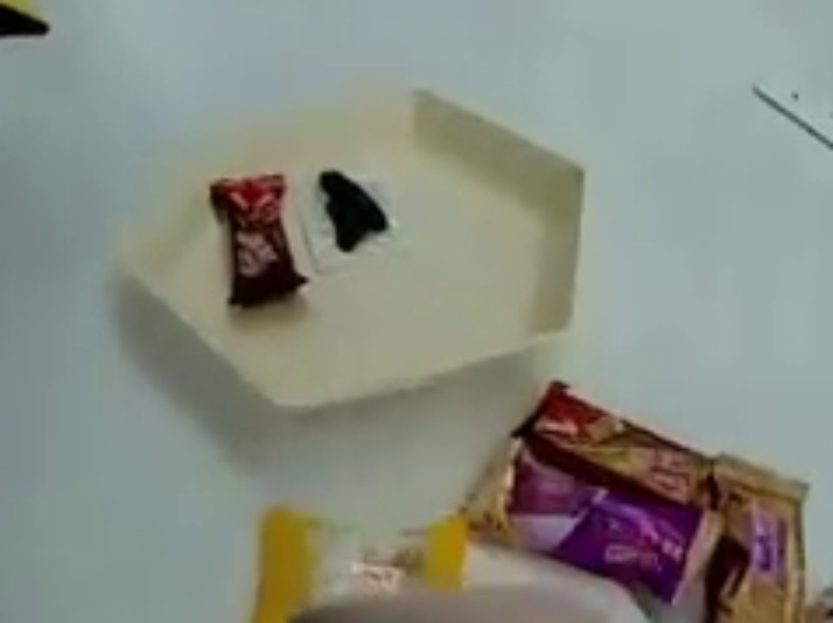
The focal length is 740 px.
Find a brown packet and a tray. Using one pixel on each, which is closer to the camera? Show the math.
Brown packet: pixel (754, 589), depth ≈ 22.7 cm
Tray: pixel (474, 274), depth ≈ 34.0 cm
Comparison: 22.7 < 34.0
Closer: brown packet
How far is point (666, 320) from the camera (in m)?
0.336
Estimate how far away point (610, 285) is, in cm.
34.9
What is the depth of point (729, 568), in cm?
23.2
